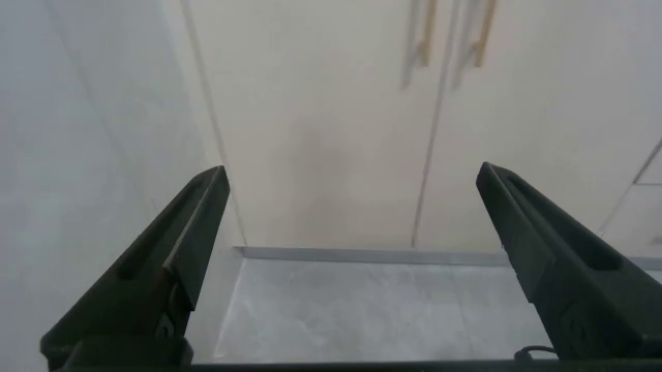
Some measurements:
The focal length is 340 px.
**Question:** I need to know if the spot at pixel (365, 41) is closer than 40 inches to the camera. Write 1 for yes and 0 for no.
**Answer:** 1

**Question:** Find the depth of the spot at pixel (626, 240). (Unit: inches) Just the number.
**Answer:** 29.3

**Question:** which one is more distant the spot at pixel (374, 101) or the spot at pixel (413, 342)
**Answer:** spot at pixel (413, 342)

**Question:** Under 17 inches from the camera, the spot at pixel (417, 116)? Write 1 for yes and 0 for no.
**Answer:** 0

